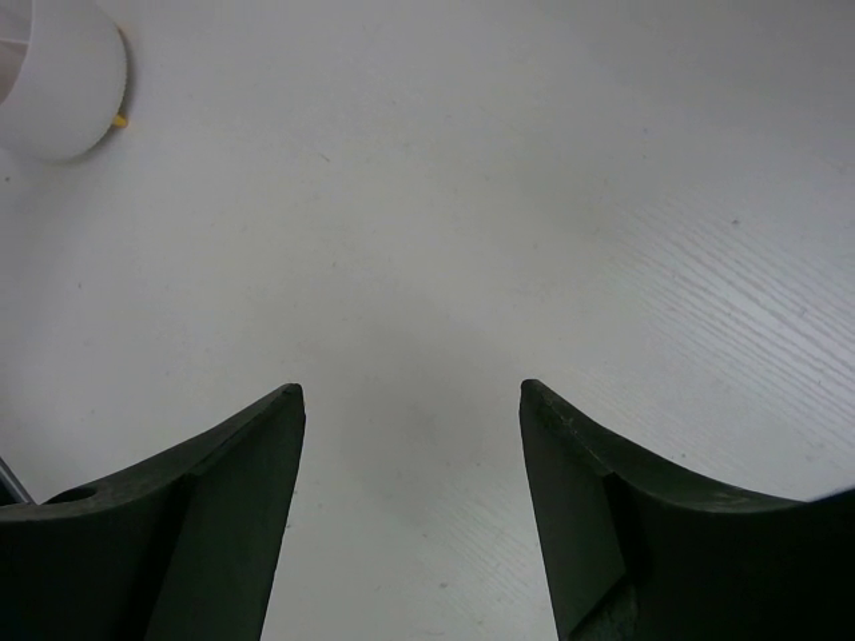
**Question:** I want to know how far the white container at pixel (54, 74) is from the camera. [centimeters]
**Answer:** 39.4 centimeters

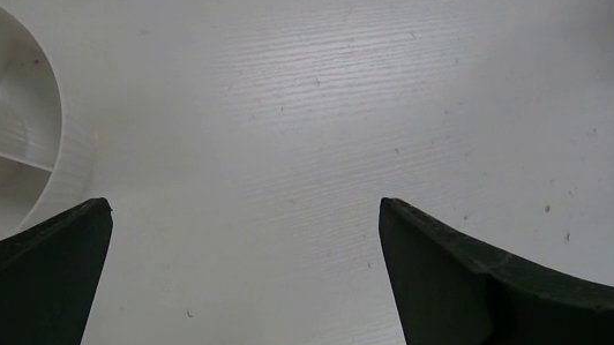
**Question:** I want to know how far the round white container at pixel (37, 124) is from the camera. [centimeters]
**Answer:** 28.7 centimeters

